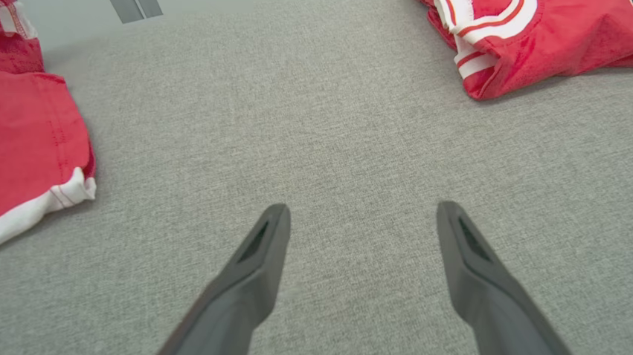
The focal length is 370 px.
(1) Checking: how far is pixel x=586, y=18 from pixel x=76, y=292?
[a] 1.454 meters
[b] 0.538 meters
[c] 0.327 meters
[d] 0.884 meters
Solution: [c]
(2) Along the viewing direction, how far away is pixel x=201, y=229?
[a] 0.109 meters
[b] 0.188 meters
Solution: [b]
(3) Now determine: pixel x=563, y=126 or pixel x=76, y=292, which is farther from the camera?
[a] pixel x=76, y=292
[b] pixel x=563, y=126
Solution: [b]
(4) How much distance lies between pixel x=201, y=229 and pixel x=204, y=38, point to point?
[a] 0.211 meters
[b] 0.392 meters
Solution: [a]
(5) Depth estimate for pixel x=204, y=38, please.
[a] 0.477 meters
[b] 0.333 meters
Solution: [b]
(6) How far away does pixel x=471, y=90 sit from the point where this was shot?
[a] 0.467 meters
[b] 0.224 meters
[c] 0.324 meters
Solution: [b]
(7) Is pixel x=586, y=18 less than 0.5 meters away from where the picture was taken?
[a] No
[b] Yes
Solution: [b]
